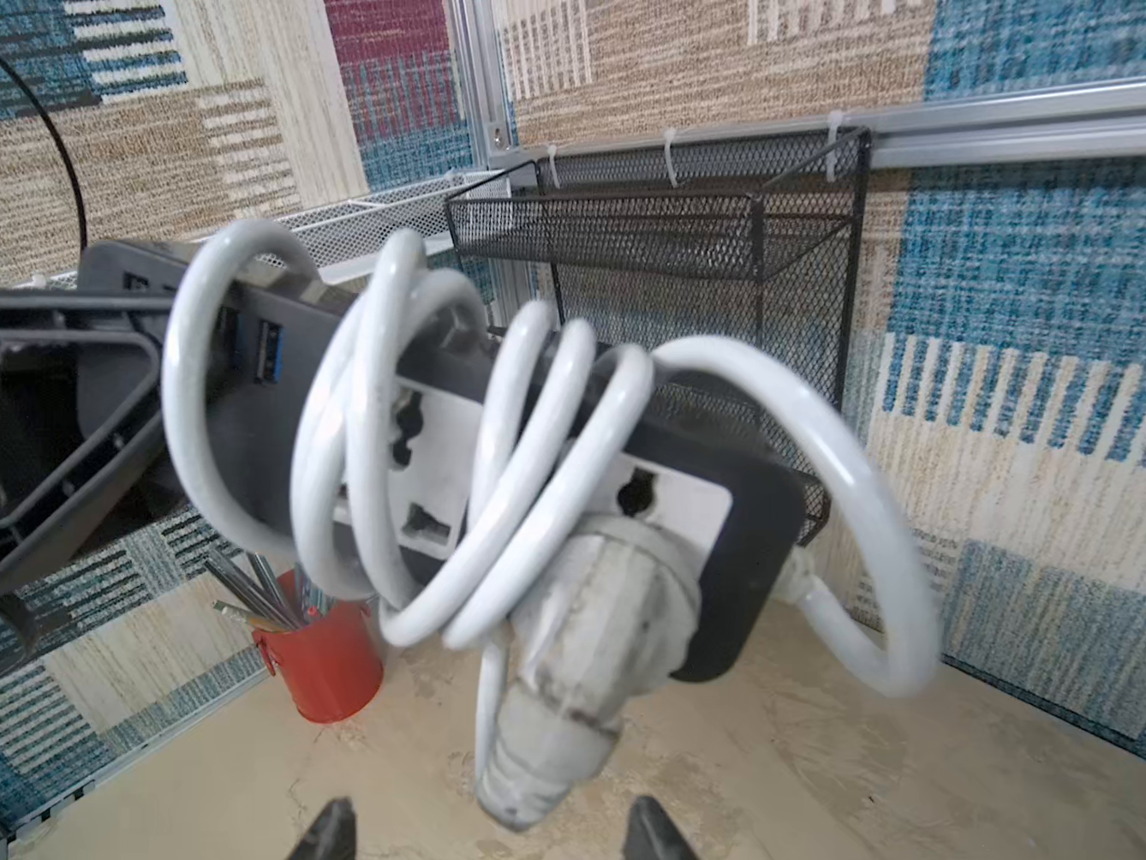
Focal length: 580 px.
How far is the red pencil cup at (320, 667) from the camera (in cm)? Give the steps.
Actual size ≈ 8.7 cm
Edges: (283, 679), (374, 650)
Size in pixels = √((374 − 283)² + (679 − 650)²) = 96 px
Depth = focal length × actual size ÷ size in pixels = 580 × 8.7 ÷ 96 = 52.6 cm
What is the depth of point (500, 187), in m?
0.609
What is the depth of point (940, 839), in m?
0.391
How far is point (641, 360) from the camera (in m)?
0.100
